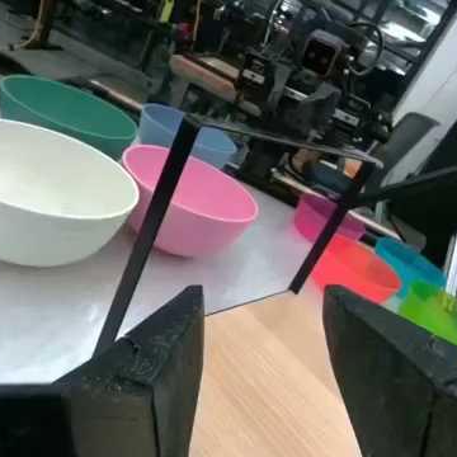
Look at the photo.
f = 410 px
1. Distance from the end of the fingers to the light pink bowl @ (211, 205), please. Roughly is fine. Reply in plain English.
The distance from the fingertips to the light pink bowl @ (211, 205) is 38 cm.
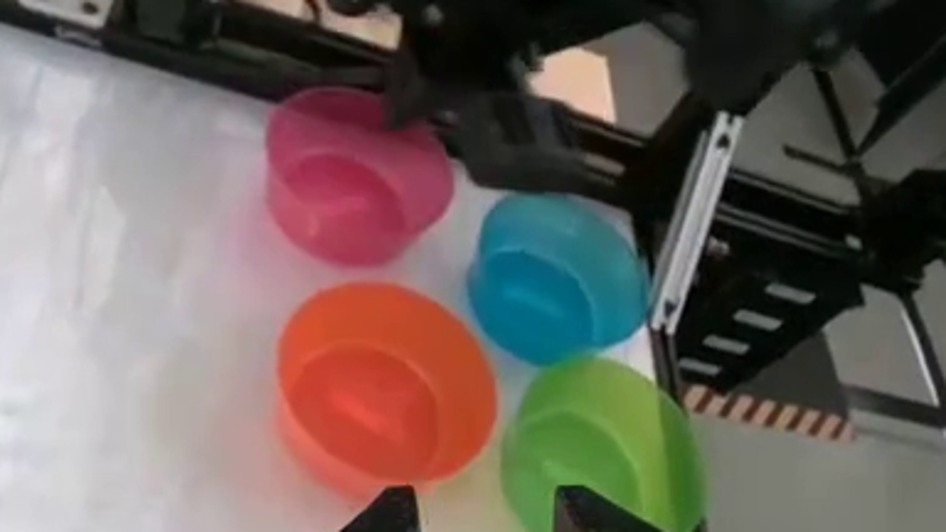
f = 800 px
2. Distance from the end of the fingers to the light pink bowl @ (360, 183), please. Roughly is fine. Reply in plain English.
The distance from the fingertips to the light pink bowl @ (360, 183) is 44 cm.
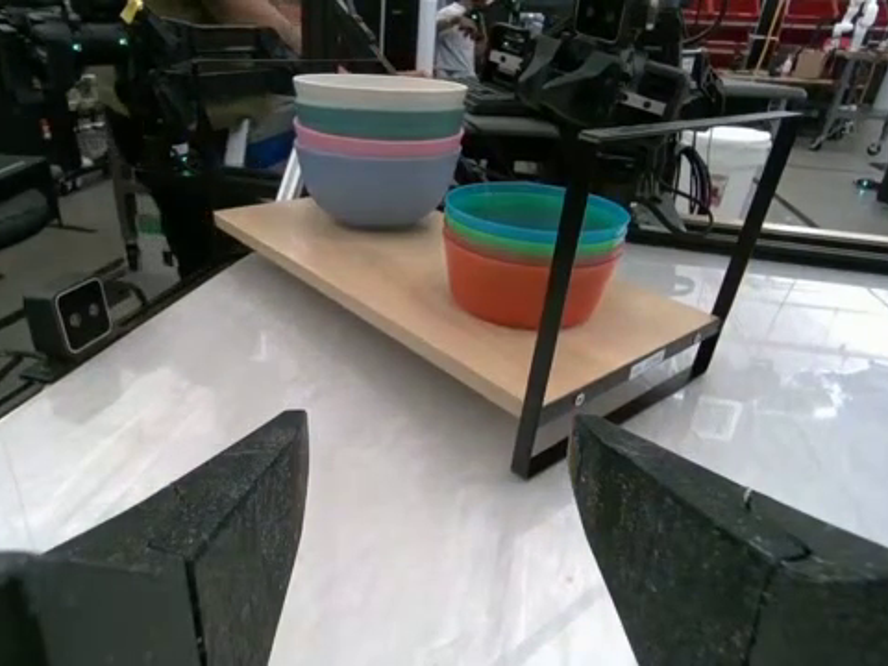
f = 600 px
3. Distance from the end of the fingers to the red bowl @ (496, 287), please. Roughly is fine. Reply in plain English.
The distance from the fingertips to the red bowl @ (496, 287) is 28 cm.
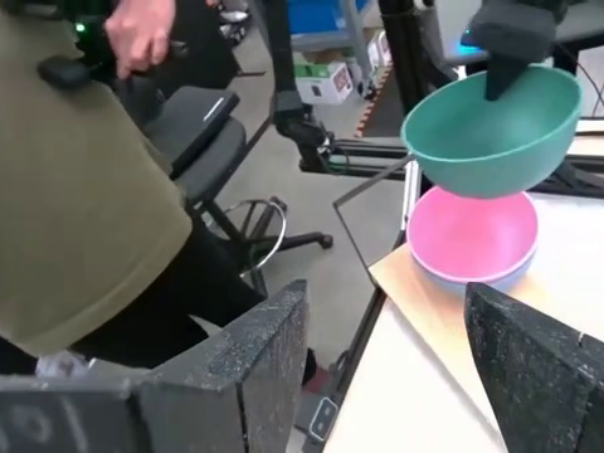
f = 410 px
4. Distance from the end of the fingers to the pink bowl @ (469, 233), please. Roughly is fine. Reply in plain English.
The distance from the fingertips to the pink bowl @ (469, 233) is 44 cm.
